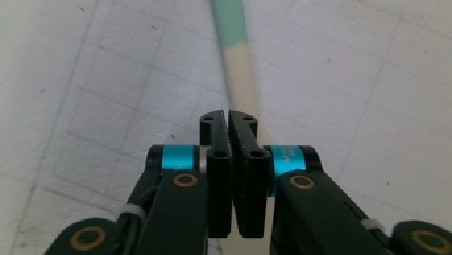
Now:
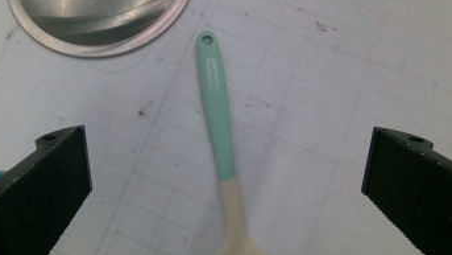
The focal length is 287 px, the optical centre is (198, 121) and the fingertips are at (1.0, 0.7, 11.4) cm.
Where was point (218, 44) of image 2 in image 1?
out of view
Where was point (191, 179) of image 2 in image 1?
[178, 48]
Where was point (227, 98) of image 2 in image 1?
out of view
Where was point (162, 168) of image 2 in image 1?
[131, 33]
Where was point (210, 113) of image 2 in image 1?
out of view
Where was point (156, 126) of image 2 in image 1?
out of view
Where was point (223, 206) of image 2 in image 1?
[228, 88]
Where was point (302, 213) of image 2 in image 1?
[345, 94]
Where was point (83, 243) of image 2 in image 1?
[19, 152]
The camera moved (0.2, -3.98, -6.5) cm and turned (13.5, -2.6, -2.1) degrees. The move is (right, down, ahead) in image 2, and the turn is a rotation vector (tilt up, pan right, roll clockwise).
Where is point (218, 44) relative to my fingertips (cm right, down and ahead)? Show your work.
In image 1: out of view, so can't triangulate
Estimated depth ≈ 20.8 cm
Right of the camera = (x - centre x) × depth / focal length = (218 - 198) × 20.8 / 287 = 1.4 cm
Down from the camera = (y - centre y) × depth / focal length = (44 - 121) × 20.8 / 287 = -5.6 cm
From the fingertips = (right, down, depth) - fingertips = (1.4, -5.6, 20.8) - (1.0, 0.7, 11.4) = (0.4, -6.3, 9.4) cm
Would closing now pinch that exact spot? no
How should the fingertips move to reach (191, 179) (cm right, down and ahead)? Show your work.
In image 1: (178, 48)
Lens distortion: small
Corrected for the turn = (178, 48) rotated by (-13.5, 2.6, 2.1) degrees = (193, 117)
Shift in y = 117 - 179 = -62 px
Pixels from centre = 117 - 121 = -4 px
Depth = (focal length × move down - pixels from centre × move ahead) / shift = (287 × (-3.98) - (-4) × (-6.5)) / (-62) = (-1142.26 - 26) / (-62) = -1168.26 / (-62) = 18.8 cm
Right of the camera = (x - centre x) × depth / focal length = (191 - 198) × 18.8 / 287 = -0.5 cm
Down from the camera = (y - centre y) × depth / focal length = (179 - 121) × 18.8 / 287 = 3.8 cm
From the fingertips = (right, down, depth) - fingertips = (-0.5, 3.8, 18.8) - (1.0, 0.7, 11.4) = (-1.5, 3.1, 7.4) cm
Would closing now pinch that exact spot? no
